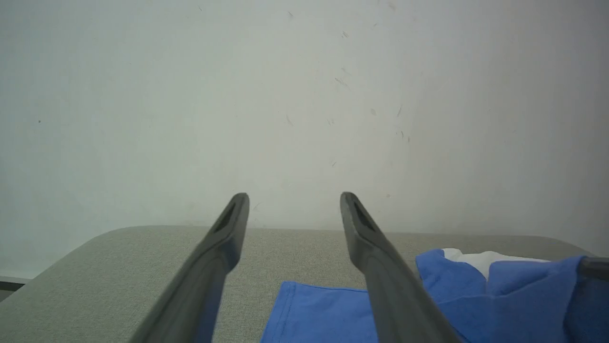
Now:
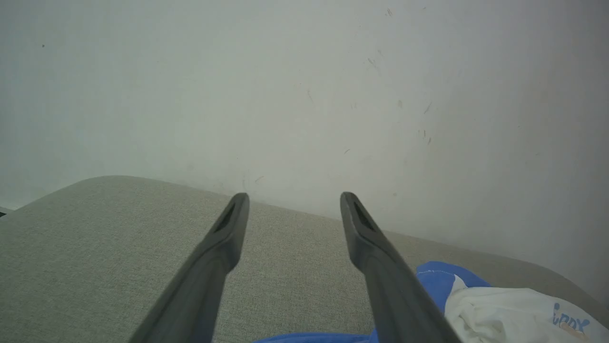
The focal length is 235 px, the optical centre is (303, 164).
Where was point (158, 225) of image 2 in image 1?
[167, 267]
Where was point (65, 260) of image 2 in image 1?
[88, 314]
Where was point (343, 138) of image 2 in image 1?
[328, 153]
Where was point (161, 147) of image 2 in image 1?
[160, 193]
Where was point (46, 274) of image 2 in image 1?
[73, 330]
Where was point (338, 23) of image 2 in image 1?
[301, 52]
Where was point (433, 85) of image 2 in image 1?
[399, 89]
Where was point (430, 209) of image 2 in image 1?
[425, 203]
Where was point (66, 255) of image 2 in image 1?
[88, 310]
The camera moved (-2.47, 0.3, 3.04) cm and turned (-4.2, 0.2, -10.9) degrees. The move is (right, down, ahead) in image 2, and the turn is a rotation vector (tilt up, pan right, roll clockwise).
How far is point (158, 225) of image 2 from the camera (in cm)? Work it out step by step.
In image 1: (167, 267)
Lens distortion: small
Corrected for the turn = (167, 267) rotated by (4.2, -0.2, 10.9) degrees = (154, 221)
Parallax in x = 154 - 158 = -4 px, too small to triangulate
Depth: about 33.7 cm
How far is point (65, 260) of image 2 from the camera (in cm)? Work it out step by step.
In image 1: (88, 314)
Lens distortion: too large to triangulate
Depth: about 25.1 cm
